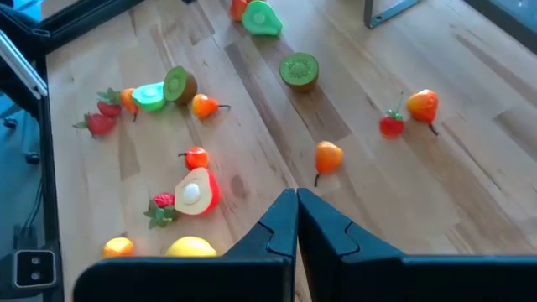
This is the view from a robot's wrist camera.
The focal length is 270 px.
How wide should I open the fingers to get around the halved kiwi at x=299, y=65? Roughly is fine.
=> 5 cm.
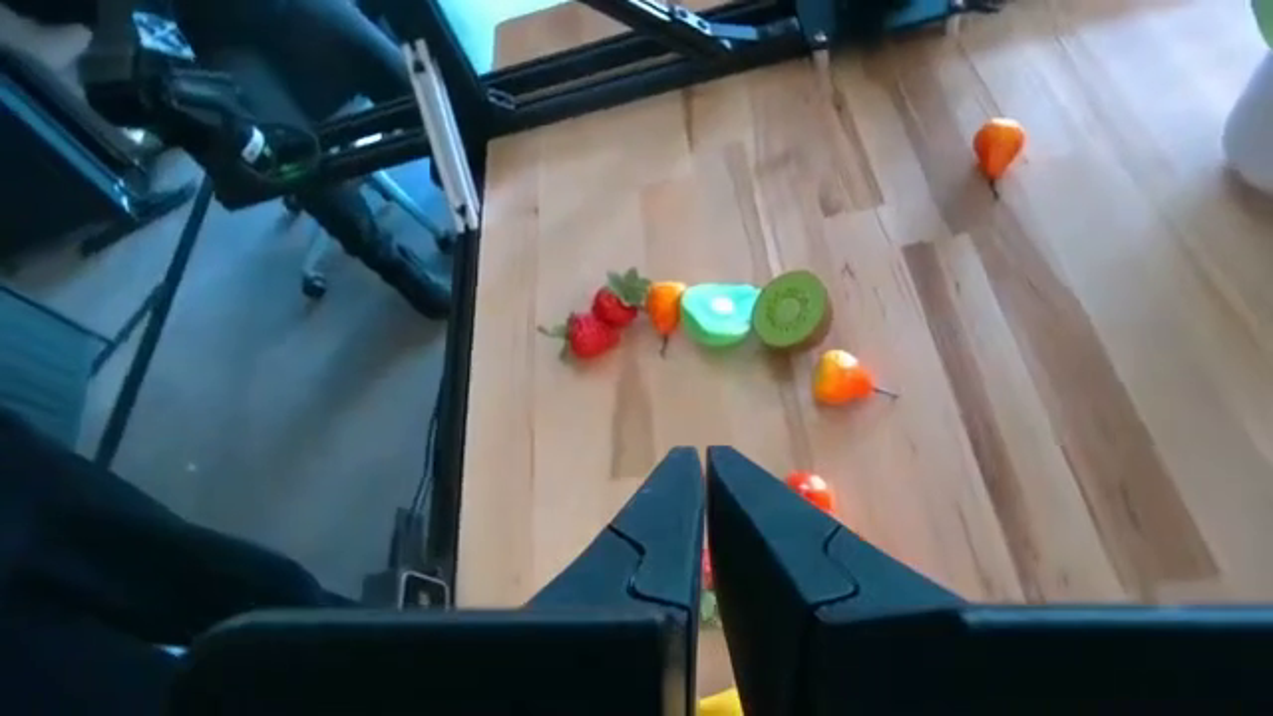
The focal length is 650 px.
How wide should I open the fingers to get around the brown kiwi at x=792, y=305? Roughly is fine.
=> 5 cm.
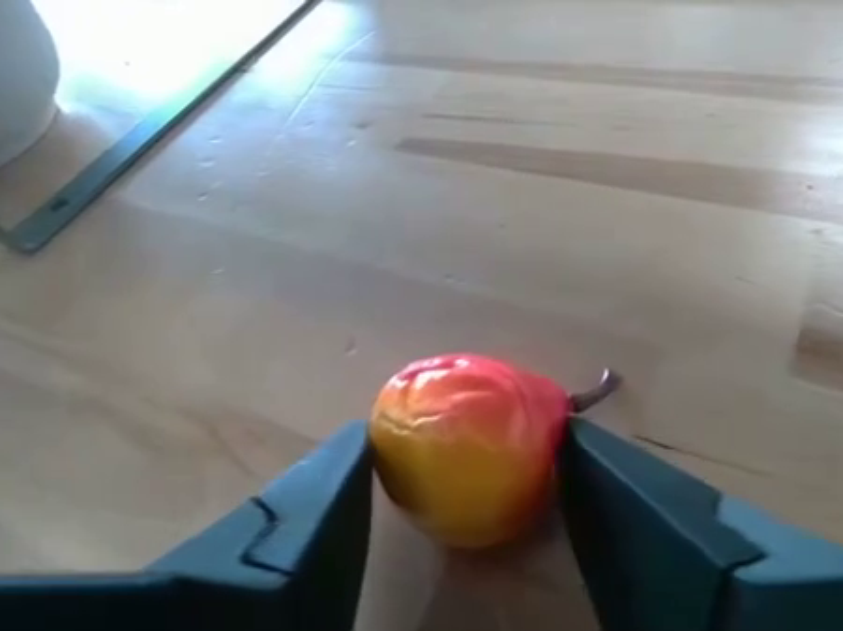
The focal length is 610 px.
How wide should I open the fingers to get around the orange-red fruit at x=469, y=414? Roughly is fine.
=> 3 cm.
